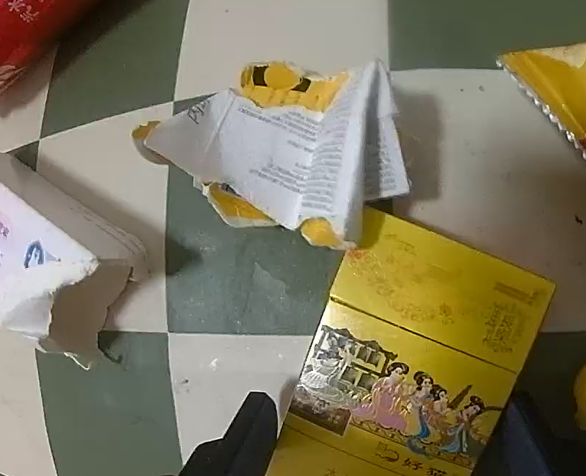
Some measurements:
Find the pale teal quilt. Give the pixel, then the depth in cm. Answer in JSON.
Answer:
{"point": null, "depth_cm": null}
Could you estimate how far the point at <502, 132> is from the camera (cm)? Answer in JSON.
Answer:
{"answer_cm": 11.7}
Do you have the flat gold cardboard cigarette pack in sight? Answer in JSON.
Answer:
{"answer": true}
